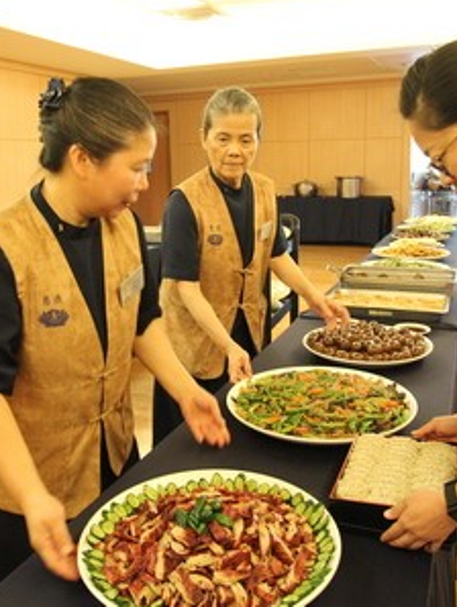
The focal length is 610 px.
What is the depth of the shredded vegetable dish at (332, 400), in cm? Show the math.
Edges: (226, 405), (417, 405)
Physical size ≈ 39.0 cm
Size in the image = 417 - 226 = 191 px
Depth = focal length * physical size / size in the image = 610 * 39.0 / 191 = 124.6 cm
